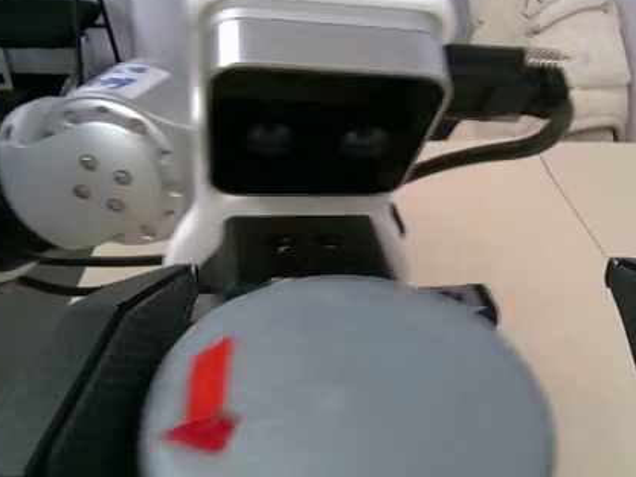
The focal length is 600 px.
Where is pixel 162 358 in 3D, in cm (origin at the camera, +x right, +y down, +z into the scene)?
(-2.0, 1.5, 7.8)

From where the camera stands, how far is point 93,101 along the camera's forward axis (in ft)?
0.66

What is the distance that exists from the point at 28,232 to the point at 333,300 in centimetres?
18.1

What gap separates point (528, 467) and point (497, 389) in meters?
0.01

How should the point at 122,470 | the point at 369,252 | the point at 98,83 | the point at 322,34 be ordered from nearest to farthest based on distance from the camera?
1. the point at 122,470
2. the point at 322,34
3. the point at 369,252
4. the point at 98,83

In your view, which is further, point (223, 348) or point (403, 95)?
point (403, 95)

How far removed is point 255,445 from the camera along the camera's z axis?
0.07 meters

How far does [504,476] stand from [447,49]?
9.6 centimetres

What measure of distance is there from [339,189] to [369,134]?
2.1cm

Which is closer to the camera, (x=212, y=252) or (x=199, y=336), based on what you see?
(x=199, y=336)

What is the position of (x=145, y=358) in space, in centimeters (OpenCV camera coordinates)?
(-2.1, 1.5, 7.4)

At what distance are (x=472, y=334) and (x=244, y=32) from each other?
59mm

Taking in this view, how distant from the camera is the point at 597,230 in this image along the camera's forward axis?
0.50 meters

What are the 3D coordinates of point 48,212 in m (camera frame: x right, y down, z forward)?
(-0.093, -0.009, 0.215)

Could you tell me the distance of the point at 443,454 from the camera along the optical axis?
6.4 centimetres

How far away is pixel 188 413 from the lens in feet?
0.23

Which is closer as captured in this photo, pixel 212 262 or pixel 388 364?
pixel 388 364

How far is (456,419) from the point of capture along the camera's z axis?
0.07 m

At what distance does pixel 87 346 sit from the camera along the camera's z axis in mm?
67

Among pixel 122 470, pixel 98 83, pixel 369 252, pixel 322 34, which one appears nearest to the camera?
pixel 122 470

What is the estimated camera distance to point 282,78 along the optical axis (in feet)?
0.32

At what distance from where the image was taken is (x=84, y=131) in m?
0.20

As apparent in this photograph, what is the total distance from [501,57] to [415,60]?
0.04 m
